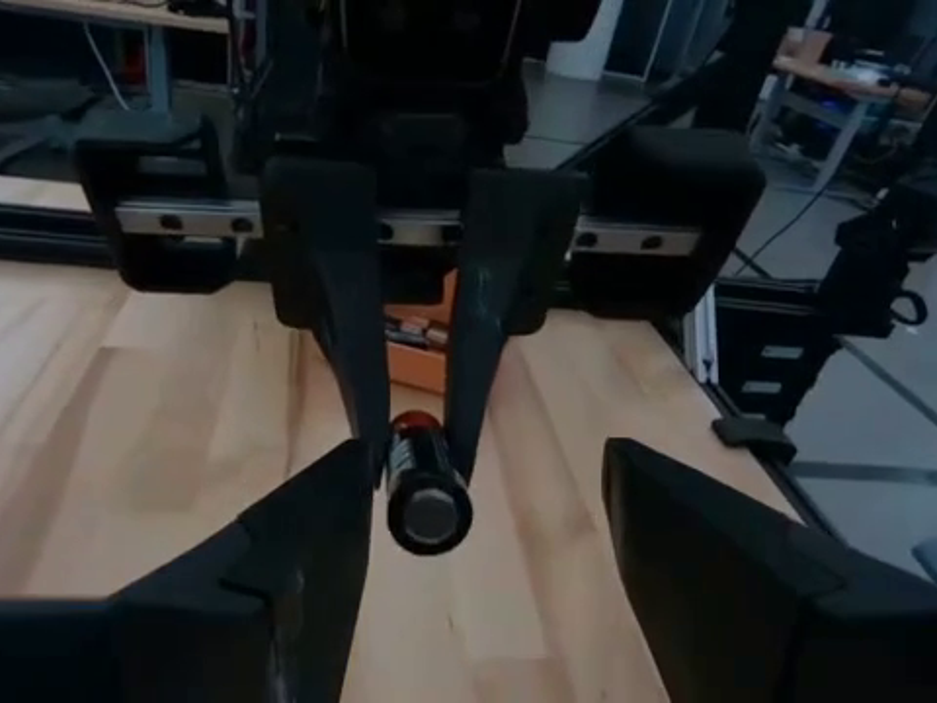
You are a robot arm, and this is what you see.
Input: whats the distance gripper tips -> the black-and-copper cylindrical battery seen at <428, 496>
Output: 0.5 inches
